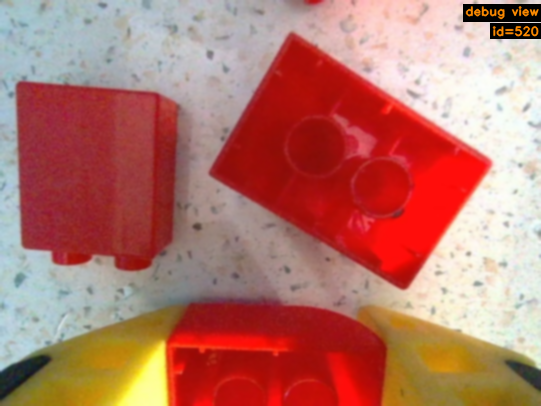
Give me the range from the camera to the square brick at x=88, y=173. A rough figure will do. 0.07 metres or so.
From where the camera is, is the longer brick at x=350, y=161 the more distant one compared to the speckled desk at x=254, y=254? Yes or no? No
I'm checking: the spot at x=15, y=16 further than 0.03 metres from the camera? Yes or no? Yes
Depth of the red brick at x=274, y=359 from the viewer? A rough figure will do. Maybe 0.08 metres.
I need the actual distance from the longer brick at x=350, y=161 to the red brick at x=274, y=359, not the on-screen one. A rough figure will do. It's about 0.05 metres.
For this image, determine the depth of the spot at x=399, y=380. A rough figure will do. The camera is 0.07 metres from the spot at x=399, y=380.
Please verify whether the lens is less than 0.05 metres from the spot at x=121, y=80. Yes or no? No
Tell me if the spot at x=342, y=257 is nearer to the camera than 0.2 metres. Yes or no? Yes
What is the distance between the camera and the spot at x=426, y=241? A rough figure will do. It's roughly 0.07 metres from the lens.
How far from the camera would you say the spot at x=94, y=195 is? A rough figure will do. 0.07 metres, roughly.
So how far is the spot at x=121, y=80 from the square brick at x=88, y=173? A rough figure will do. It's about 0.03 metres.
